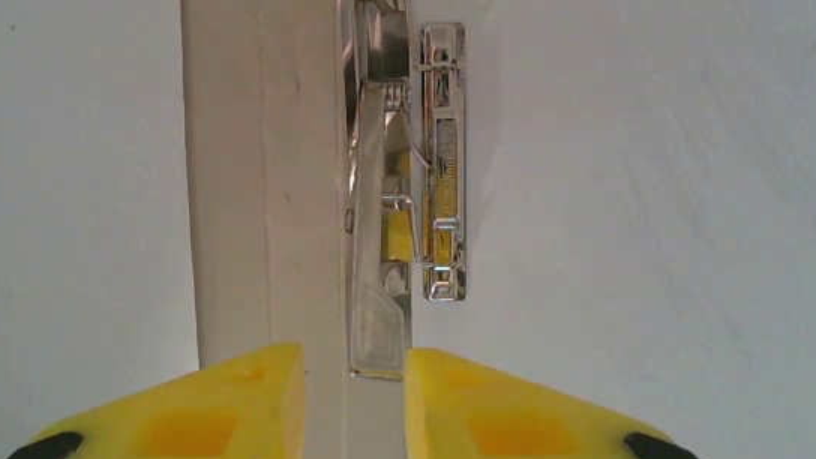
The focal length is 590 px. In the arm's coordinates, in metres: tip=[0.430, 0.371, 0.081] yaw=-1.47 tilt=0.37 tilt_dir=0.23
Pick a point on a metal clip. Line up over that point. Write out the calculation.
Metal clip: at (390, 173)
Going straight down, the gripper lands at: (369, 271)
Offset right in the picture ≈ 0.006 m
Offset up in the picture ≈ 0.026 m
Picture right, in the arm's axes = (cos(yaw), sin(yaw)) = (cos(-1.47), sin(-1.47)) = (0.101, -0.995)
Picture up, in the arm's axes = (-sin(yaw), cos(yaw)) = (0.995, 0.101)
Move = offset right × picture right + offset up × picture up = 0.006 × (0.101, -0.995) + 0.026 × (0.995, 0.101) = (0.026, -0.003) m
New position = tip + move = (0.430, 0.371) + (0.026, -0.003) = (0.456, 0.368) m
Distance to move = √(0.026² + (-0.003)²) = 0.026 m
Lined up already (within 0.02 m)? 0.026 ≥ 0.02, so no
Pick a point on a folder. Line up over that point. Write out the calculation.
Folder: at (255, 83)
Going straight down, the gripper lands at: (369, 271)
Offset right in the picture ≈ -0.029 m
Offset up in the picture ≈ 0.049 m
Picture right, in the arm's axes = (cos(yaw), sin(yaw)) = (cos(-1.47), sin(-1.47)) = (0.101, -0.995)
Picture up, in the arm's axes = (-sin(yaw), cos(yaw)) = (0.995, 0.101)
Move = offset right × picture right + offset up × picture up = -0.029 × (0.101, -0.995) + 0.049 × (0.995, 0.101) = (0.046, 0.034) m
New position = tip + move = (0.430, 0.371) + (0.046, 0.034) = (0.476, 0.405) m
Distance to move = √(0.046² + 0.034²) = 0.057 m
Lined up already (within 0.02 m)? 0.057 ≥ 0.02, so no
